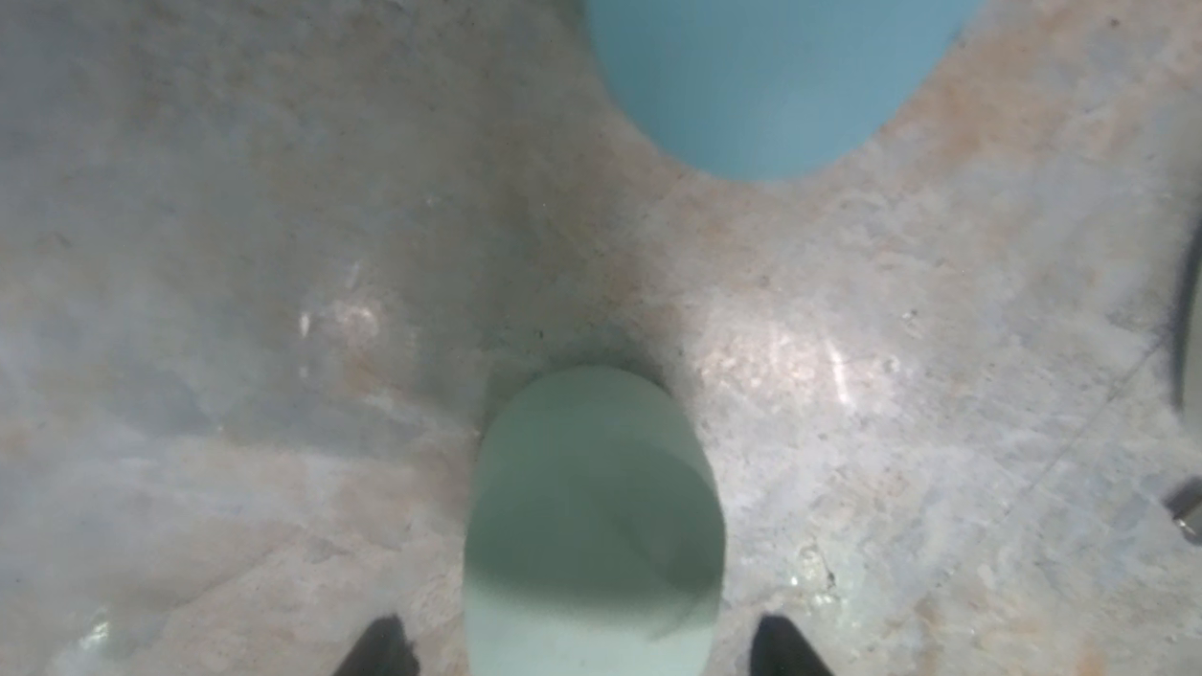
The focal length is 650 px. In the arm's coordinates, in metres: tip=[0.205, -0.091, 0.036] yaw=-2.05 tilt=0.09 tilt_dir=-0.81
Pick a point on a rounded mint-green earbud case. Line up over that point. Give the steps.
Rounded mint-green earbud case: at (591, 554)
Spot straight below the gripper: (577, 626)
Error right in the picture ≈ 0.002 m
Error up in the picture ≈ 0.012 m
Picture right, in the arm's axes = (cos(yaw), sin(yaw)) = (cos(-2.05), sin(-2.05)) = (-0.461, -0.887)
Picture up, in the arm's axes = (-sin(yaw), cos(yaw)) = (0.887, -0.461)
Move = error right * picture right + error up * picture up = 0.002 * (-0.461, -0.887) + 0.012 * (0.887, -0.461) = (0.010, -0.007) m
Target = tip + move = (0.205, -0.091) + (0.010, -0.007) = (0.215, -0.098) m
Distance to move = sqrt(0.010^2 + (-0.007)^2) = 0.012 m
Lined up already (within 0.02 m)? 0.012 < 0.02, so yes
